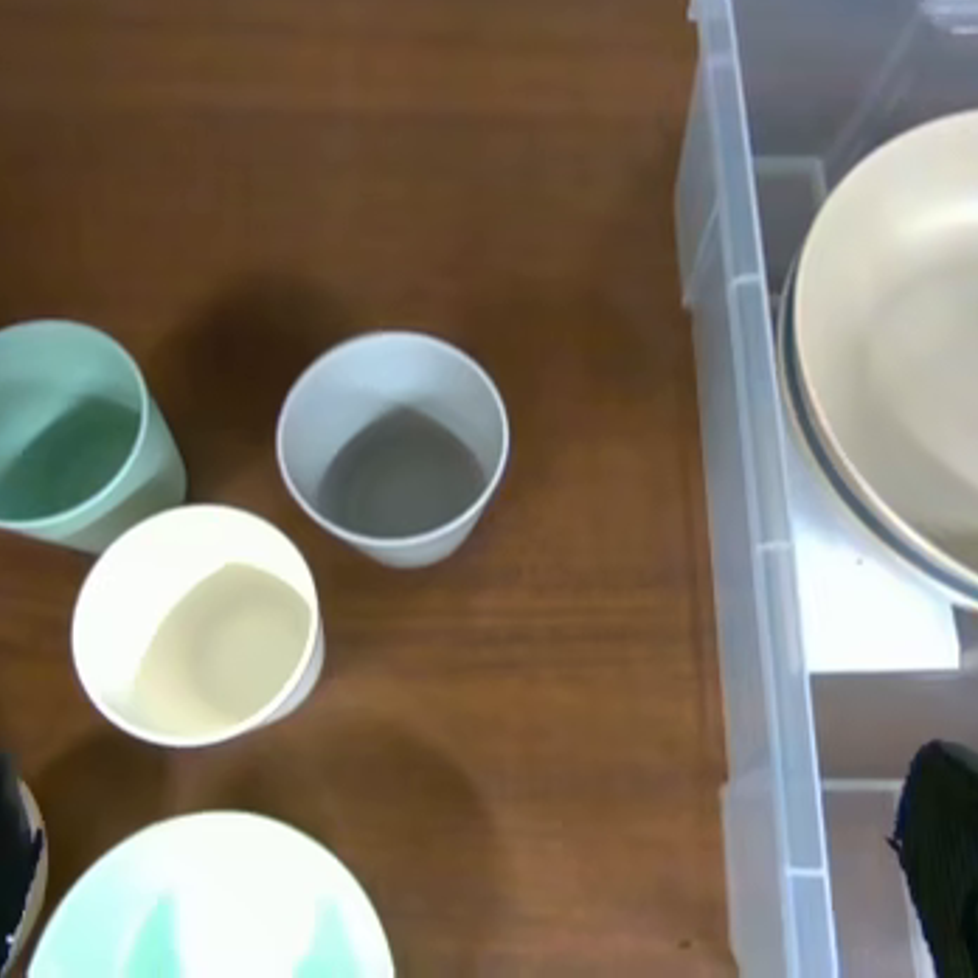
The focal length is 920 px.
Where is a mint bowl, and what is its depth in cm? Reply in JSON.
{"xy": [214, 903], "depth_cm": 33.6}
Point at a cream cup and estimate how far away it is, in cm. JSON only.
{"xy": [198, 628], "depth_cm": 36.1}
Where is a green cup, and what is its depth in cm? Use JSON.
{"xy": [46, 434], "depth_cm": 36.8}
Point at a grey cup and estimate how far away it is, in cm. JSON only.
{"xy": [392, 453], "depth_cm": 38.6}
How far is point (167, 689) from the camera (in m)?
0.34
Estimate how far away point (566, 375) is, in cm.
40.7
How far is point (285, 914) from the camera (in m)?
0.34
